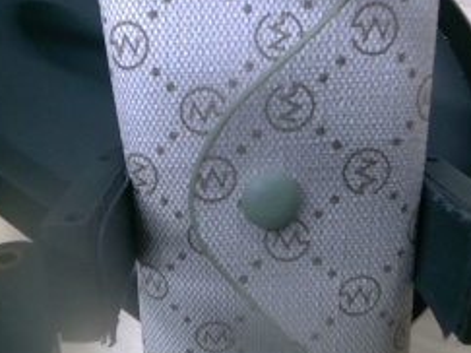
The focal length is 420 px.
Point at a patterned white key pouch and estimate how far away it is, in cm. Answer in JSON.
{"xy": [270, 47], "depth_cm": 6.9}
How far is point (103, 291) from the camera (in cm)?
7.2
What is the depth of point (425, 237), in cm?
8.1
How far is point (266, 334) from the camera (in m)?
0.08
